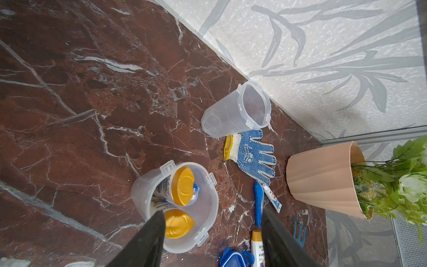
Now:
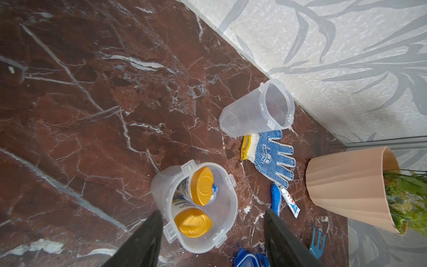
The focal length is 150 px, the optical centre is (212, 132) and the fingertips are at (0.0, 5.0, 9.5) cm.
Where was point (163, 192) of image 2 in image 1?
[143, 196]
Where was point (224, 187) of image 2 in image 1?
[206, 186]
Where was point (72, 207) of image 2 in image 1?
[41, 219]
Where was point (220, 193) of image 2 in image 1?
[202, 193]
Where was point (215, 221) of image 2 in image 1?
[197, 220]
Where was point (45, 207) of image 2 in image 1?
[7, 222]
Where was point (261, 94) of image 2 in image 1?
[239, 95]
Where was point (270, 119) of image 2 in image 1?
[248, 119]
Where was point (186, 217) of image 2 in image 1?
[167, 218]
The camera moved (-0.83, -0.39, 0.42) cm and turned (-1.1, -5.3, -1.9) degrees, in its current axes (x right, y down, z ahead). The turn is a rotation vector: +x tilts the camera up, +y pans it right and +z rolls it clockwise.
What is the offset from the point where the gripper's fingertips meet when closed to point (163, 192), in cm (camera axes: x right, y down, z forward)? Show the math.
Same point in image 1: (143, 196)
Lens distortion: small
Without the rotation = (143, 196) rotated by (1.1, 5.3, 1.9) degrees = (158, 188)
Shift in x = 158 − 163 = -5 px, too small to triangulate
Estimated depth ≈ 16.1 cm
Right of the camera ≈ -5.2 cm
Down from the camera ≈ 6.0 cm
From the fingertips = (right, down, depth) − fingertips = (-5.2, 6.0, 16.1) − (0.0, 5.0, 9.5) = (-5.2, 1.0, 6.6) cm
Would closing now pinch that exact spot? no
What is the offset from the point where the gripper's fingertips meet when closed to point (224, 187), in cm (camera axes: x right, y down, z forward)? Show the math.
Same point in image 1: (206, 186)
Lens distortion: small
Without the rotation = (206, 186) rotated by (1.1, 5.3, 1.9) degrees = (218, 183)
Shift in x = 218 − 224 = -6 px, too small to triangulate
Estimated depth ≈ 18.5 cm
Right of the camera ≈ 1.6 cm
Down from the camera ≈ 6.3 cm
From the fingertips = (right, down, depth) − fingertips = (1.6, 6.3, 18.5) − (0.0, 5.0, 9.5) = (1.6, 1.3, 9.0) cm
Would closing now pinch that exact spot? no
